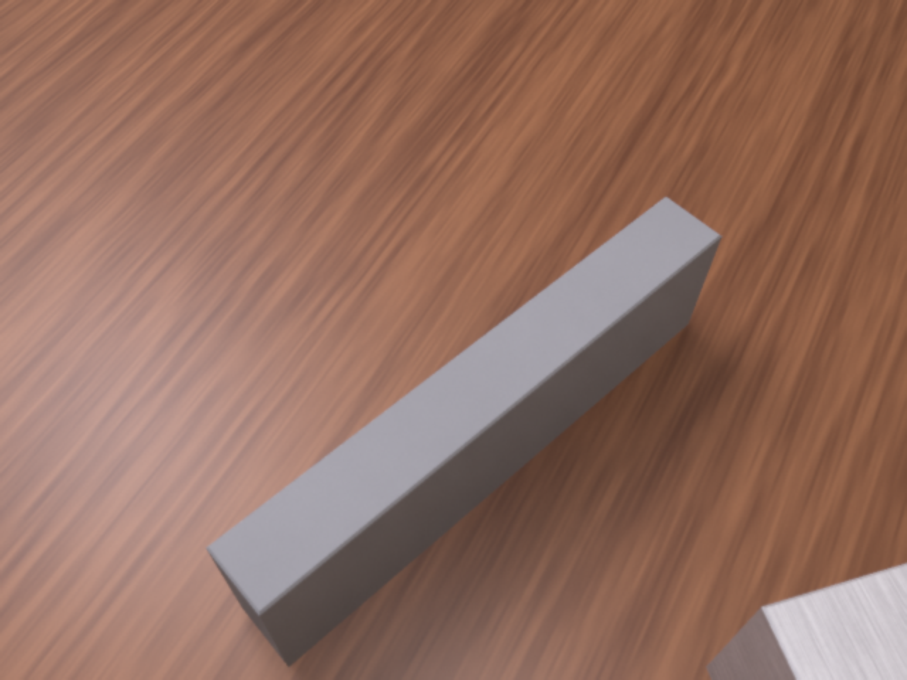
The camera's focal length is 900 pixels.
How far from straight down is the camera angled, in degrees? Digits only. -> 34
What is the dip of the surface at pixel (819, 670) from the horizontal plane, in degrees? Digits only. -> 0
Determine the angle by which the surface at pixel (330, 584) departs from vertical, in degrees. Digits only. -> 0
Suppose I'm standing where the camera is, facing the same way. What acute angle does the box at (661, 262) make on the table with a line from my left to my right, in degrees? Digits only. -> 42
